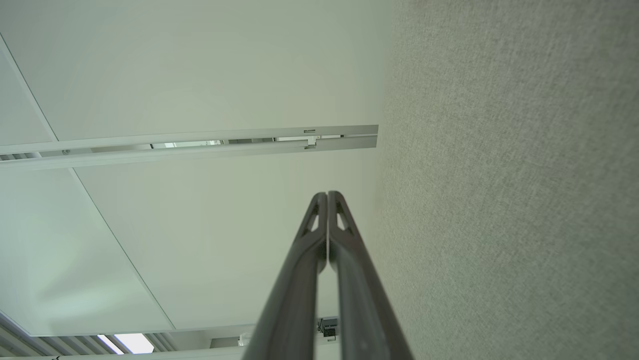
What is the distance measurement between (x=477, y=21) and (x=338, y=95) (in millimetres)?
562

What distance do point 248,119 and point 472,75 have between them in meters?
0.652

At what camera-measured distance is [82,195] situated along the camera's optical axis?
2.602 ft

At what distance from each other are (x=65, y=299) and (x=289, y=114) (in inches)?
52.00

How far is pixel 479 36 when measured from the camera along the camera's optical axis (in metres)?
0.170

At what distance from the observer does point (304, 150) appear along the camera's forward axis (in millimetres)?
803

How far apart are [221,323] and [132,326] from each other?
0.436 metres

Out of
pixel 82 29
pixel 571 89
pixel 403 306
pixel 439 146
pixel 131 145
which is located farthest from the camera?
pixel 131 145

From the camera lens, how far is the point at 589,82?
107mm

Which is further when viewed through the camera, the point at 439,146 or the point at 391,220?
the point at 391,220

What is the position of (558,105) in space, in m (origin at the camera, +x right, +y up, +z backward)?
(0.123, 0.037, -0.122)

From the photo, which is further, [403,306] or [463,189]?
[403,306]

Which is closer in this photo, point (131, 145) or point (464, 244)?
point (464, 244)

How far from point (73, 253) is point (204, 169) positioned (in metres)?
0.669

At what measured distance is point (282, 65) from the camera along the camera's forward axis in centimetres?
66.6

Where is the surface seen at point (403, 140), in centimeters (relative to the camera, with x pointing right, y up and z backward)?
(10.6, 4.7, -30.8)

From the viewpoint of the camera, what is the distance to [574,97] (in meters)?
0.114

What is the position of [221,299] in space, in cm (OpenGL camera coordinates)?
(-45.7, -57.2, -115.5)

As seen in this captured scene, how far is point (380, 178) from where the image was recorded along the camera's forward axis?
1.390 feet

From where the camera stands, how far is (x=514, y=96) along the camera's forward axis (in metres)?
0.147

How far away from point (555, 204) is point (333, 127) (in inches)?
26.28

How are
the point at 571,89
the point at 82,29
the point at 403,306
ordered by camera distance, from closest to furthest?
the point at 571,89, the point at 403,306, the point at 82,29

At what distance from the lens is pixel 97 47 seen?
2.012ft
